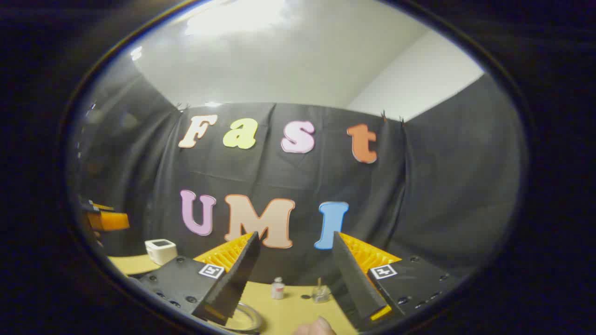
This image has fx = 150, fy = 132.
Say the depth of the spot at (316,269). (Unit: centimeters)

Approximately 53.8cm.

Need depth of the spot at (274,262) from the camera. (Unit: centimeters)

The camera is 53.2cm from the spot at (274,262).

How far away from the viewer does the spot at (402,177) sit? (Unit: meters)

Its depth is about 0.612m.

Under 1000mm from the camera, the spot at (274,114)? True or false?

true

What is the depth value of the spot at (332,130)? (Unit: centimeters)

Looks like 68.9cm.

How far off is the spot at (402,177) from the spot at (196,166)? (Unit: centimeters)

It's about 104.8cm.

